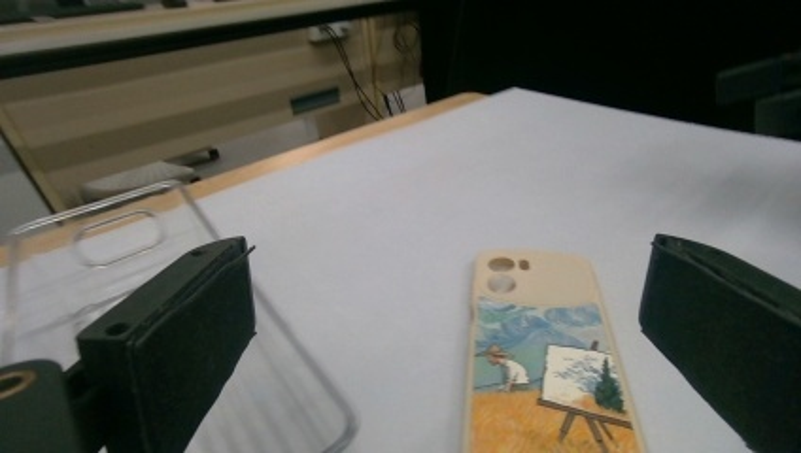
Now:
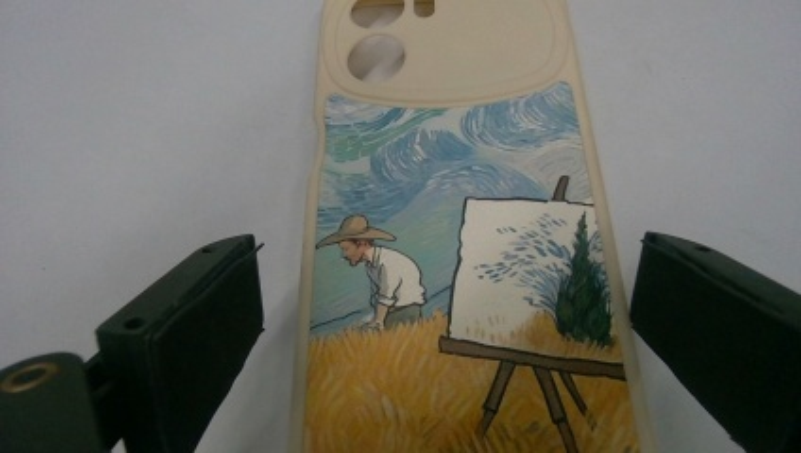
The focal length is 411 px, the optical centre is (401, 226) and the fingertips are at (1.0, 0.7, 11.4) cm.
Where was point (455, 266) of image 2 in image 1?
[543, 370]
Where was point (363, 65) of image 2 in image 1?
[495, 286]
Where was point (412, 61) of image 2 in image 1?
[519, 287]
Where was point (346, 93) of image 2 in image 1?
[488, 296]
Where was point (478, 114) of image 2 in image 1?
[552, 311]
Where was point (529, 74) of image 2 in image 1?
[577, 298]
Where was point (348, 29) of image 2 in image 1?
[487, 271]
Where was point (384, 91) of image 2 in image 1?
[506, 297]
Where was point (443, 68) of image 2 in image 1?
[534, 291]
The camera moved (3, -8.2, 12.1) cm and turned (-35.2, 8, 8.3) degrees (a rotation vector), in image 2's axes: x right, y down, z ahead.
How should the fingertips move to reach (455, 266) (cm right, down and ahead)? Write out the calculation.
Match in image 1: (543, 370)
Lens distortion: small
Without the rotation = (543, 370) rotated by (35.2, -8, -8.3) degrees = (479, 92)
Disparity in y = 92 - 266 = -174 px
Pixels from centre = 92 - 226 = -134 px
Depth = (focal length × move down - pixels from centre × move ahead) / disparity = (411 × (-8.2) - (-134) × 12.1) / (-174) = (-3370.2 - (-1621.4)) / (-174) = -1748.8 / (-174) = 10.1 cm
Right of the camera = (x - centre x) × depth / focal length = (455 - 401) × 10.1 / 411 = 1.3 cm
Down from the camera = (y - centre y) × depth / focal length = (266 - 226) × 10.1 / 411 = 1.0 cm
Offset = (right, down, depth) - fingertips = (1.3, 1.0, 10.1) - (1.0, 0.7, 11.4) = (0.3, 0.3, -1.3) cm
Would closing now pinch that exact spot? yes
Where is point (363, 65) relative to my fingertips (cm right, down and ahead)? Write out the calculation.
Match in image 1: (495, 286)
Lens distortion: small
Without the rotation = (495, 286) rotated by (35.2, -8, -8.3) degrees = (430, 8)
Disparity in x = 430 - 363 = 67 px
Pixels from centre = 430 - 401 = 29 px
Depth = (focal length × move right - pixels from centre × move ahead) / disparity = (411 × 3 - 29 × 12.1) / 67 = (1233 - 350.9) / 67 = 882.1 / 67 = 13.2 cm
Right of the camera = (x - centre x) × depth / focal length = (363 - 401) × 13.2 / 411 = -1.2 cm
Down from the camera = (y - centre y) × depth / focal length = (65 - 226) × 13.2 / 411 = -5.2 cm
Offset = (right, down, depth) - fingertips = (-1.2, -5.2, 13.2) - (1.0, 0.7, 11.4) = (-2.2, -5.9, 1.8) cm
Would closing now pinch that exact spot? no
